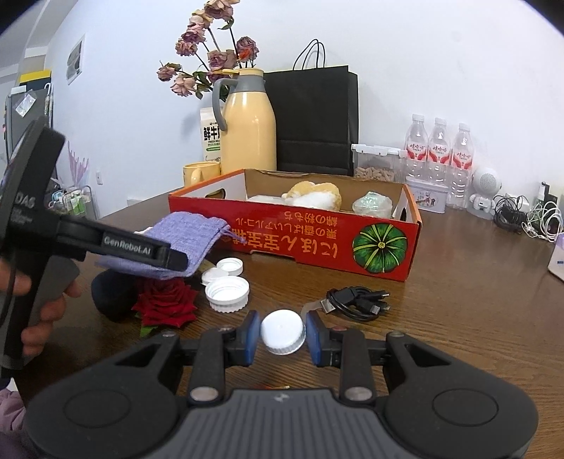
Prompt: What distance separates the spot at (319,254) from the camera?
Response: 0.293 meters

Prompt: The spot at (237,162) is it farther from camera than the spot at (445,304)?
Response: Yes

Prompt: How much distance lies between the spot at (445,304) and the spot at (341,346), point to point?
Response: 0.203 meters

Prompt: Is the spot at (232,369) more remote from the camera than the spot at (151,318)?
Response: No

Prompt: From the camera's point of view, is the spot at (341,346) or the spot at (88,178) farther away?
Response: The spot at (88,178)

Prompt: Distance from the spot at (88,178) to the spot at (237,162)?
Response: 1.627 meters

